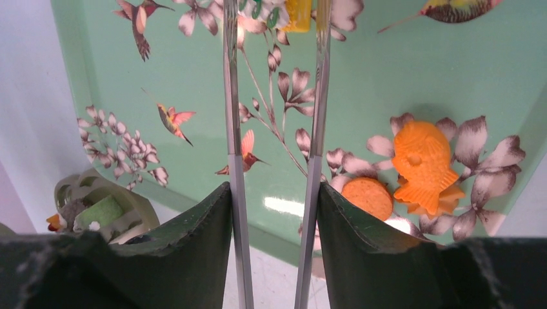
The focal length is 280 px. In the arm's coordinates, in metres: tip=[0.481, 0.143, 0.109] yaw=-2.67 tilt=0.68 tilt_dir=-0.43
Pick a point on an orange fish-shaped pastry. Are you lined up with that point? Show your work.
Orange fish-shaped pastry: at (422, 161)
Where the gripper would land if lowered vertically: (327, 138)
Gap right in the image ≈ 0.071 m
Gap up in the image ≈ 0.000 m
Image right, in the arm's axes = (cos(yaw), sin(yaw)) = (cos(-2.67), sin(-2.67)) = (-0.891, -0.454)
Image up, in the arm's axes = (-sin(yaw), cos(yaw)) = (0.454, -0.891)
Move = gap right * image right + gap up * image up = 0.071 * (-0.891, -0.454) + 0.000 * (0.454, -0.891) = (-0.063, -0.032) m
Goal = tip + move = (0.481, 0.143) + (-0.063, -0.032) = (0.418, 0.111) m
Length of the move = sqrt((-0.063)^2 + (-0.032)^2) = 0.071 m
Lined up (within 0.02 m)? 0.071 >= 0.02, so no
